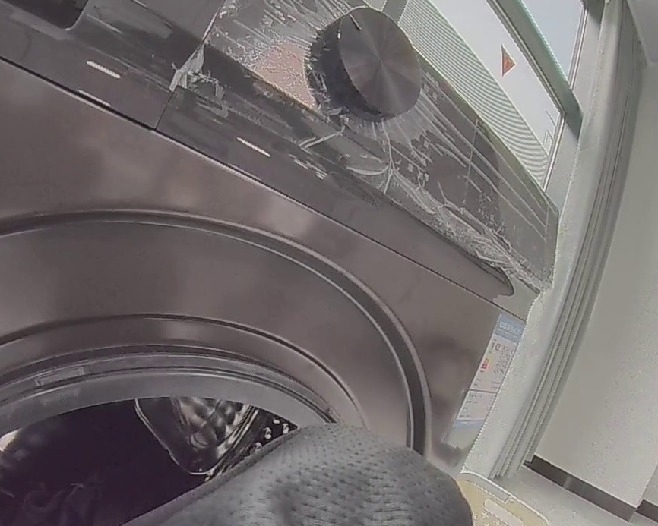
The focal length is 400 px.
the spot at (593, 485) z distance from camera (centimeters): 184.2
the spot at (5, 197) distance to camera (centimeters): 12.0
line length the spot at (5, 197) to the spot at (249, 351) (centimeters): 13.5
the spot at (249, 351) camera depth (centimeters): 20.4
closer to camera (the spot at (27, 221) vs the spot at (340, 387)): spot at (27, 221)
the spot at (188, 0) depth estimate (centimeters): 13.2
distance from the spot at (314, 373) to the spot at (593, 485) (centimeters): 254.3
